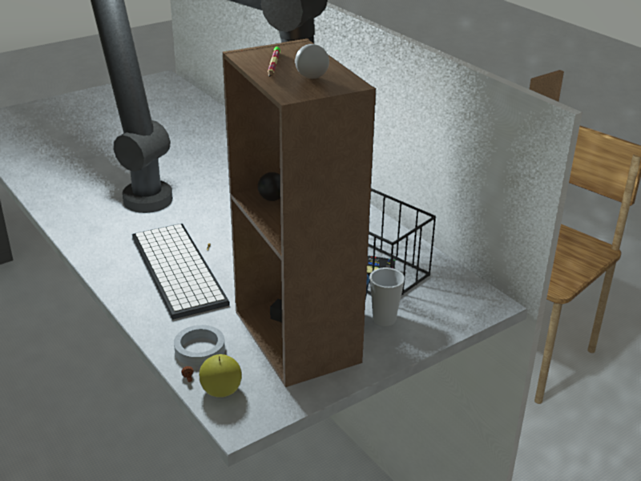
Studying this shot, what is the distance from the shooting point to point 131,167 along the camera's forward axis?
2.141m

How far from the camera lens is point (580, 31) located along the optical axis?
633.8 cm

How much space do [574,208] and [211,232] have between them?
250.1 centimetres

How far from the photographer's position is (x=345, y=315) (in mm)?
1624

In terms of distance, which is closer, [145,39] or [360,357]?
[360,357]

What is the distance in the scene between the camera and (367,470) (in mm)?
2698

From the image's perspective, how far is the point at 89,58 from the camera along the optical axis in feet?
18.849

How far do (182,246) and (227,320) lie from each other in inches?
11.58

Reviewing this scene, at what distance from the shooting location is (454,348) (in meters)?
1.769

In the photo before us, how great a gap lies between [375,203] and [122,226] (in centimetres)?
66.3

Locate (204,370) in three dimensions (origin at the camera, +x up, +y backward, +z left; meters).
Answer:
(-0.243, -1.590, 0.216)

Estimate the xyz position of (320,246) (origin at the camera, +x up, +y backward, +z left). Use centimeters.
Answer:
(-1.1, -151.1, -0.1)

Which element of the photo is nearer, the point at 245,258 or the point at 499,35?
the point at 245,258

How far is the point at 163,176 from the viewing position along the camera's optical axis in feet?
7.760

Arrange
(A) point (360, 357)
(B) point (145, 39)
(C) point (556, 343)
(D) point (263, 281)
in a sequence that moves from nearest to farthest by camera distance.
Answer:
(A) point (360, 357)
(D) point (263, 281)
(C) point (556, 343)
(B) point (145, 39)

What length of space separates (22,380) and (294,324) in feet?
5.931

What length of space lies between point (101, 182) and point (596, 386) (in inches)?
73.50

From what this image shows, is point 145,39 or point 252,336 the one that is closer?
point 252,336

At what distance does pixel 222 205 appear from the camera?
2.235 meters

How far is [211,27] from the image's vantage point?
274.4cm

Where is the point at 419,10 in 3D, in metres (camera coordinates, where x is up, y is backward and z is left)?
(1.809, -6.715, -0.780)

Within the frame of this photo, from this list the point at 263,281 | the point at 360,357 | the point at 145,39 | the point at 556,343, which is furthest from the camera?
the point at 145,39

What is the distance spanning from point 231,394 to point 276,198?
0.381 meters
